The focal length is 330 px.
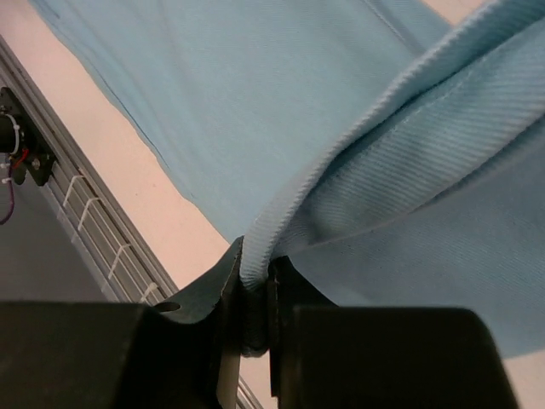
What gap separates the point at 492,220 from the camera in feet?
0.63

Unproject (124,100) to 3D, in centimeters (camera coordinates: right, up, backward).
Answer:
(-17.7, 13.1, -39.5)

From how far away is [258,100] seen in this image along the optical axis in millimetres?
301

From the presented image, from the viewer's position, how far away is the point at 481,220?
0.637 ft

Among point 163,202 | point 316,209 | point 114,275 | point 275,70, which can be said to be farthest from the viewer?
point 114,275

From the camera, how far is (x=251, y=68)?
29.9 cm

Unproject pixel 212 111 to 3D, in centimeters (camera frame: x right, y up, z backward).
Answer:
(-6.0, 9.7, -32.9)

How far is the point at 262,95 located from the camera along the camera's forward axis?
298 mm

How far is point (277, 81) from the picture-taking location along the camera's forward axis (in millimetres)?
288

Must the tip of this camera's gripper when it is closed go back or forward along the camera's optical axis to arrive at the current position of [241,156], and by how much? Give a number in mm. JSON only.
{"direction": "forward", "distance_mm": 169}

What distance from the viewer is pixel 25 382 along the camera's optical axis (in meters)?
0.03

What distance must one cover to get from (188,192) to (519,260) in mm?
297

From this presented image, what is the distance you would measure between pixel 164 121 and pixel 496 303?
1.110 ft

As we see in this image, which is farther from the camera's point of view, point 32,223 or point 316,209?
point 32,223

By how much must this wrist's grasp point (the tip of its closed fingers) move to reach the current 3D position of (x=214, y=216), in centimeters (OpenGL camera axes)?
(-5.5, 0.9, -19.9)

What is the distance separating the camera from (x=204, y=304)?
7.7cm

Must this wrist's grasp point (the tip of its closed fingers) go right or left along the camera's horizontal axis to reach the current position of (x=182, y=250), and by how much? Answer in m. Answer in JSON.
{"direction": "left", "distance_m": 0.097}

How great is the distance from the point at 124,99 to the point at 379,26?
0.30 metres

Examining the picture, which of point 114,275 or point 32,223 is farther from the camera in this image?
point 32,223

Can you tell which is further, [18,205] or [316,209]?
[18,205]

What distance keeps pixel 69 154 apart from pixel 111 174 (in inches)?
4.42

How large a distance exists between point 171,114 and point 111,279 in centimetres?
26.7

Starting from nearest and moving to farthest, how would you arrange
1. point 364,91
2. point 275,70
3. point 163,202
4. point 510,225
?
point 510,225 → point 364,91 → point 275,70 → point 163,202

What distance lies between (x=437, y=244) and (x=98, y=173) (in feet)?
1.43

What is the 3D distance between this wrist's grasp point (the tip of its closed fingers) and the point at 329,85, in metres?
0.17

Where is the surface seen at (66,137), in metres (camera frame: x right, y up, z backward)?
(-0.310, 0.108, -0.497)

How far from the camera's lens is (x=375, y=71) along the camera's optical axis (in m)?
0.24
